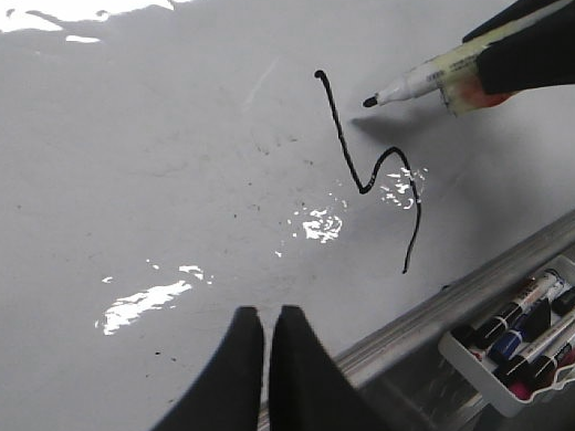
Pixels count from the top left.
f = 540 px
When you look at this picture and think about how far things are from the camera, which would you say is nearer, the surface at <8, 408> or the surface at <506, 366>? surface at <8, 408>
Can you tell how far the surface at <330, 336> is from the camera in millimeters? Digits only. 278
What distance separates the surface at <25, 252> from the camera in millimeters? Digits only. 207
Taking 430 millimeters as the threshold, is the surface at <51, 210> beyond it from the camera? Nope.
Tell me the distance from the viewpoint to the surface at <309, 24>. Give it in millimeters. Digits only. 296
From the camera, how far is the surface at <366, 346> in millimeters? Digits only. 287
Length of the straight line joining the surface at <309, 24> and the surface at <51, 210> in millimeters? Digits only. 169
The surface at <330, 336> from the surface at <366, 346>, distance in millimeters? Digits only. 23
